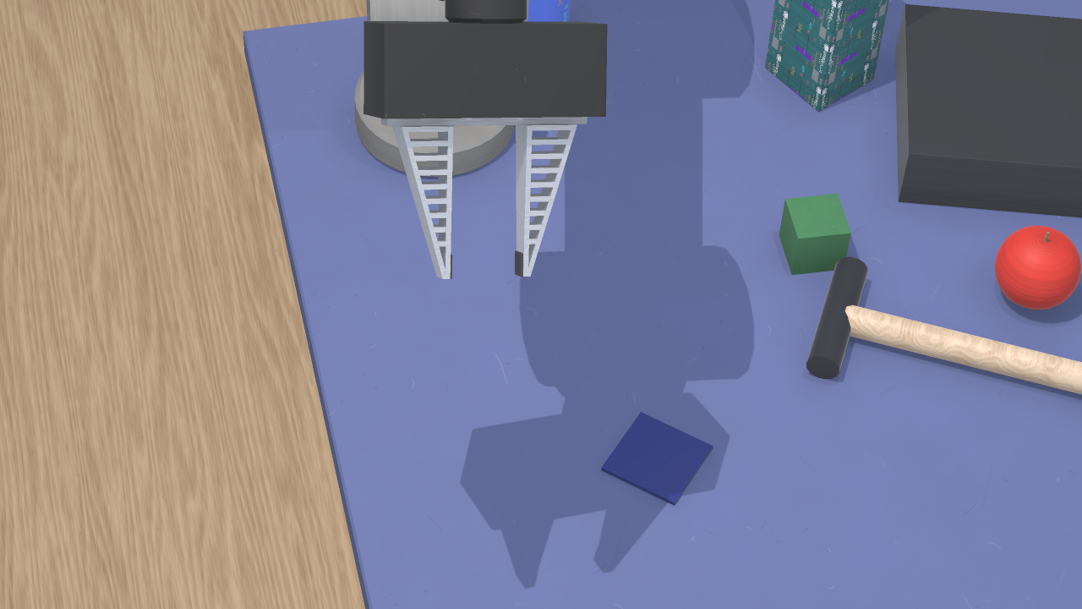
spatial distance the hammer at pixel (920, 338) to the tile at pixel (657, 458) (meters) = 0.24
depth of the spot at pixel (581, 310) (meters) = 2.05
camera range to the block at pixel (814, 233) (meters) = 2.06
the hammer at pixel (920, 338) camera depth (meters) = 2.02
